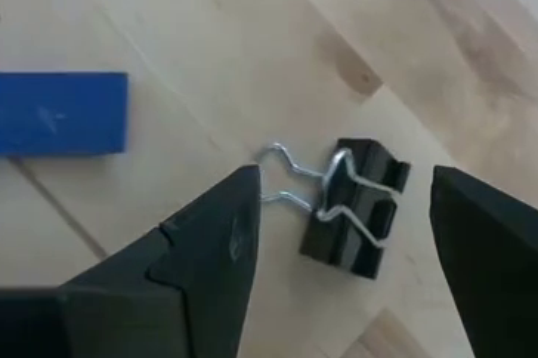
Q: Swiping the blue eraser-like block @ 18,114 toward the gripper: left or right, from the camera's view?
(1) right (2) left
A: 1
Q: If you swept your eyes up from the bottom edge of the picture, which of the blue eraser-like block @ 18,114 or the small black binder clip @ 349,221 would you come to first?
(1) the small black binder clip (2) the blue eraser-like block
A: 1
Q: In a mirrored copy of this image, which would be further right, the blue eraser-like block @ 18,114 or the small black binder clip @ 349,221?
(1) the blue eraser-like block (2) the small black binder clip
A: 1
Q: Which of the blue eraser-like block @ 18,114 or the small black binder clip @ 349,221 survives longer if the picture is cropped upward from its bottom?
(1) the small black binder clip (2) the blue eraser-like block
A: 2
